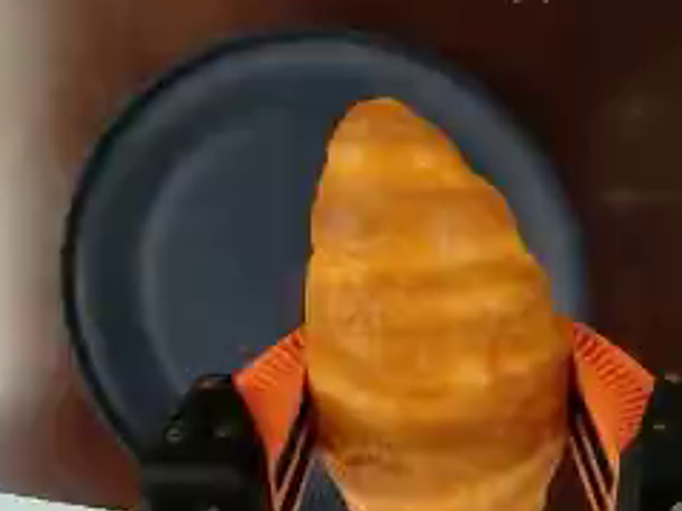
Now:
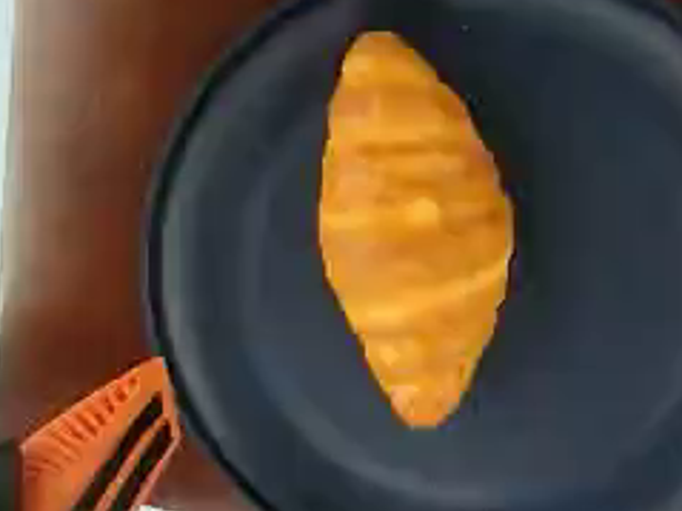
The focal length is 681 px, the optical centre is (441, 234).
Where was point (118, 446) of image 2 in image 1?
moved
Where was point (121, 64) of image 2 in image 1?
[32, 147]
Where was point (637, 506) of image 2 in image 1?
hidden
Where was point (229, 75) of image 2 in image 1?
[110, 146]
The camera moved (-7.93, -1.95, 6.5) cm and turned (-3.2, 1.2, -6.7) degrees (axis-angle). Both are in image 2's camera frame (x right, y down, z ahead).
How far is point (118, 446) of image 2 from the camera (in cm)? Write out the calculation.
Same point in image 1: it moved, so can't triangulate
Depth ≈ 14.8 cm
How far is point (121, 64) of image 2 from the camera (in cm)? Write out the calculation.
Same point in image 1: (32, 147)
Lens distortion: small
Corrected for the turn = (32, 147) rotated by (3.2, -1.2, 6.7) degrees = (23, 57)
Shift in x = 23 − 121 = -98 px
Pixels from centre = 23 − 441 = -418 px
Depth = (focal length × move right − pixels from centre × move ahead) / shift = (681 × (-7.93) − (-418) × 6.5) / (-98) = (-5400.33 − (-2717)) / (-98) = -2683.33 / (-98) = 27.4 cm
